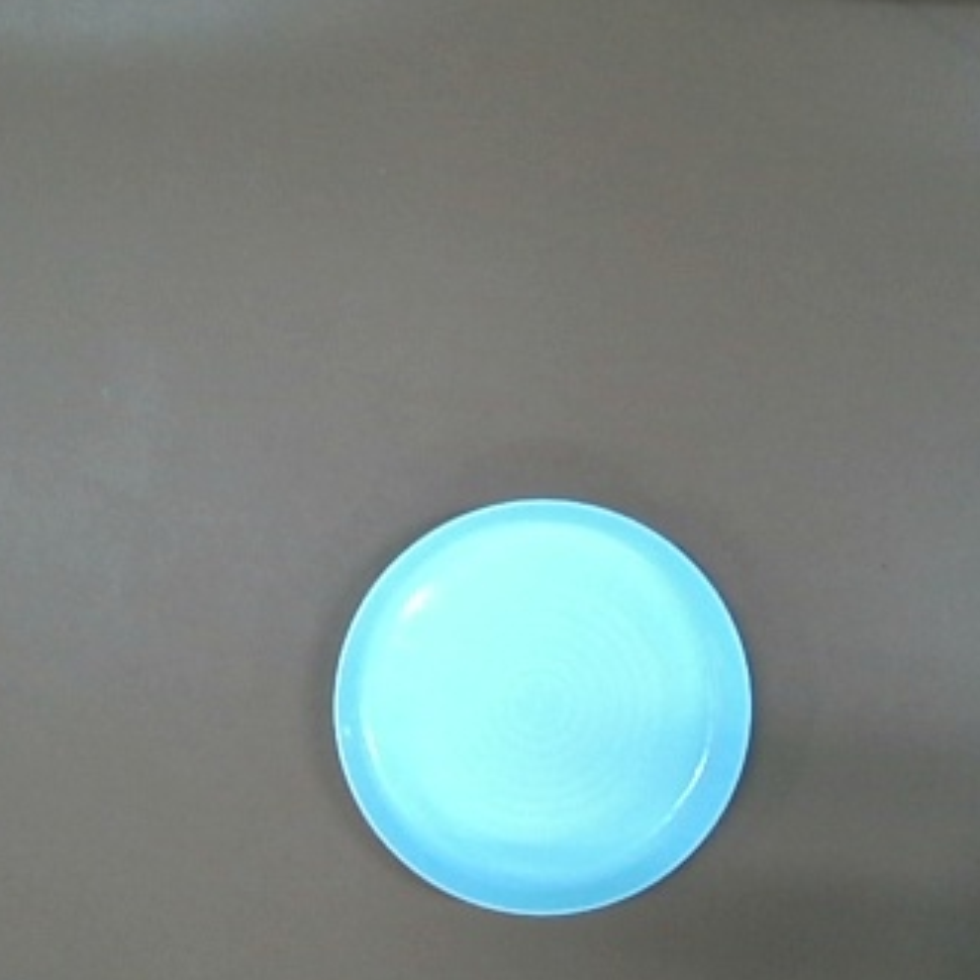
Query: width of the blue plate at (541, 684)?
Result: roughly 18.4 centimeters
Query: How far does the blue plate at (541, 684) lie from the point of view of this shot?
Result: Estimated at 52.6 centimeters.
